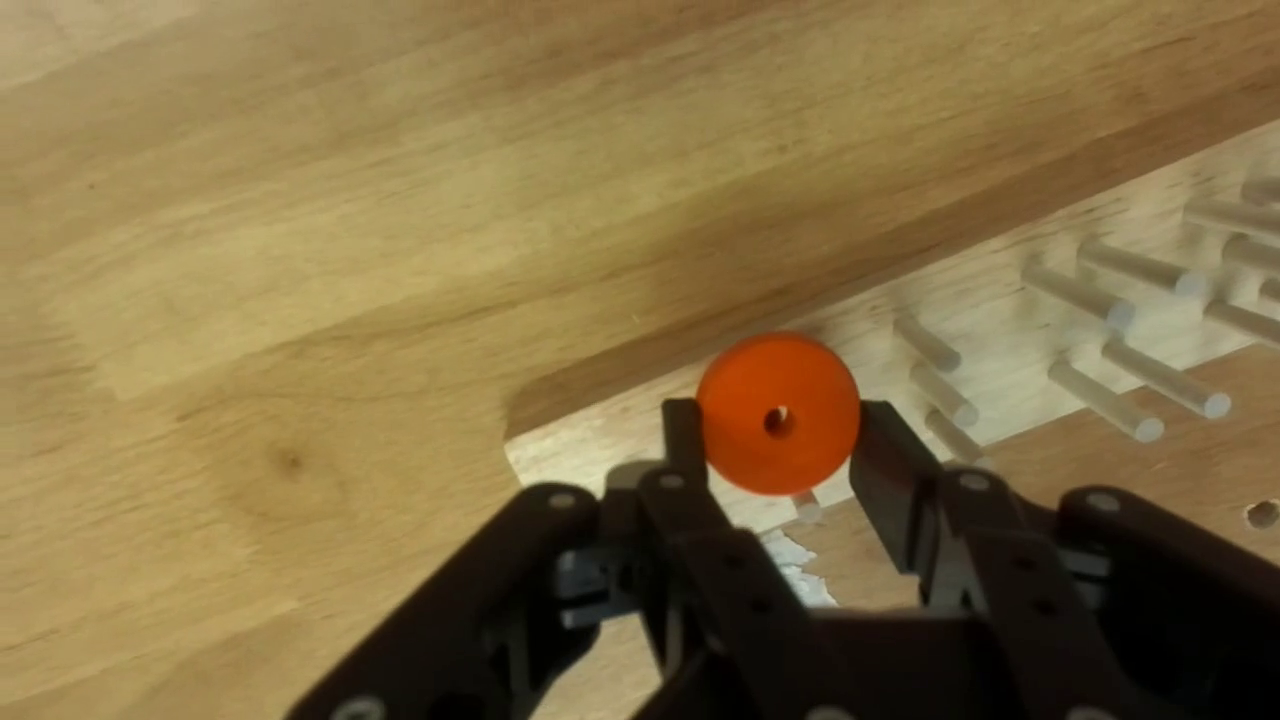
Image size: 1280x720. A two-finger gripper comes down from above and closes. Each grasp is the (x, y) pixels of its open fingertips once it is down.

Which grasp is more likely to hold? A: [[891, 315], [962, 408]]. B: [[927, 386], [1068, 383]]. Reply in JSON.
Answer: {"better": "A", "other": "blocked"}

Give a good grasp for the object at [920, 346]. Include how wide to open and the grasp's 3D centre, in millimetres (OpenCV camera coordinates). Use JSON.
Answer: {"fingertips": [[872, 368], [983, 359]], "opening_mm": 28, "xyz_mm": [71, 0, 184]}

